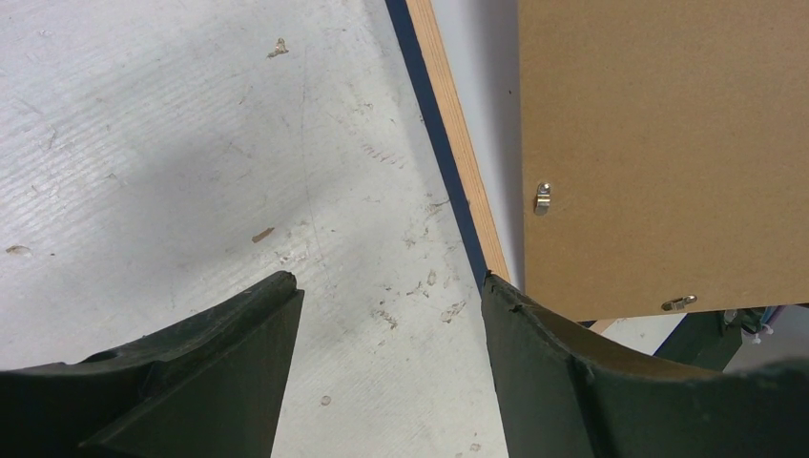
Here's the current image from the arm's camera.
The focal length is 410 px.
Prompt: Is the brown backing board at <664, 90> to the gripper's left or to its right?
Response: right

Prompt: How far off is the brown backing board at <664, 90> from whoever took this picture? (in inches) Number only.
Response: 8.7

